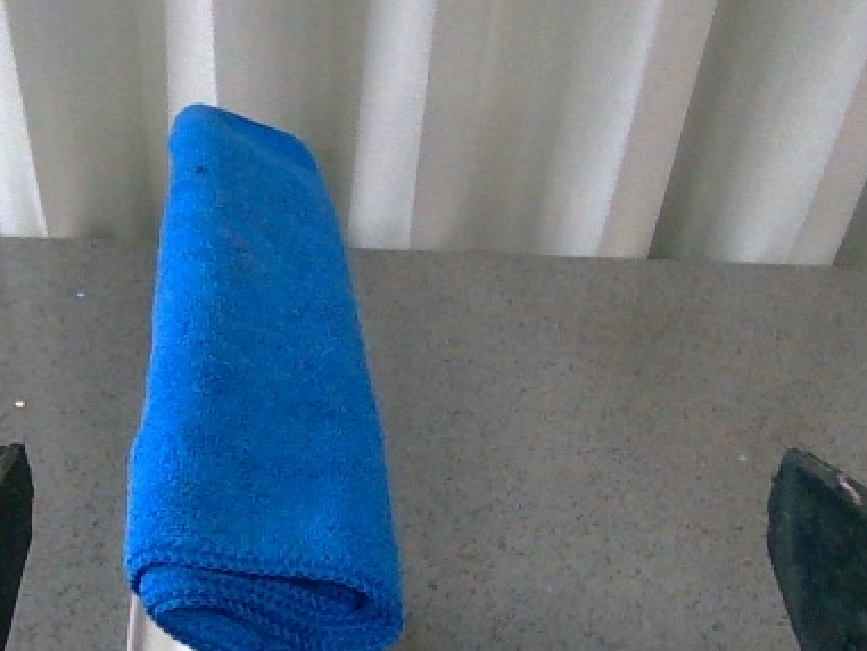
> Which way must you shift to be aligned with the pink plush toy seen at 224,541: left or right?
I'd need a view that shows the pink plush toy, and this one doesn't.
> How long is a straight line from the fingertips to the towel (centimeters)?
25.0 centimetres
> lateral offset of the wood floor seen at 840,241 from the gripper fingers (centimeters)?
I don't see a wood floor.
